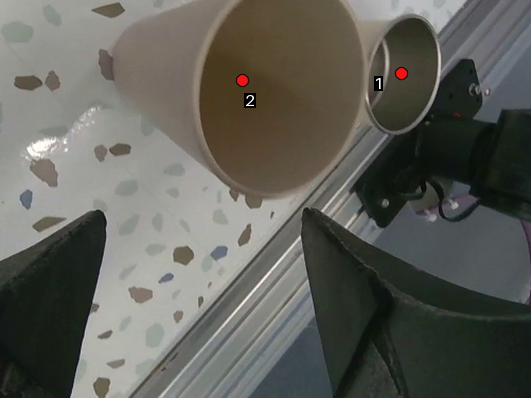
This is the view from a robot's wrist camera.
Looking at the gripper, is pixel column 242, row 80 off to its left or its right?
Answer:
right
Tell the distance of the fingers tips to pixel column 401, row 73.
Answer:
225 mm
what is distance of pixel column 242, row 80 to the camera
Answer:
241 mm
